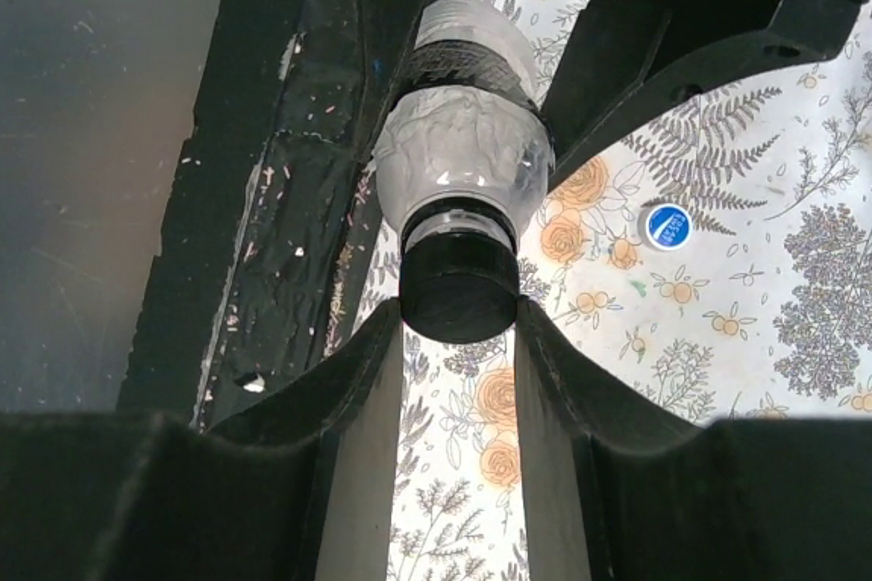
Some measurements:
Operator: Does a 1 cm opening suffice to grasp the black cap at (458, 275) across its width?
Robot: no
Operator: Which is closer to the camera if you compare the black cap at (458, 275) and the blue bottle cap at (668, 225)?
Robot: the black cap
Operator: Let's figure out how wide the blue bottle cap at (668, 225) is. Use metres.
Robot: 0.028 m
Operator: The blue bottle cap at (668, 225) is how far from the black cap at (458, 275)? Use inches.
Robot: 10.1 in
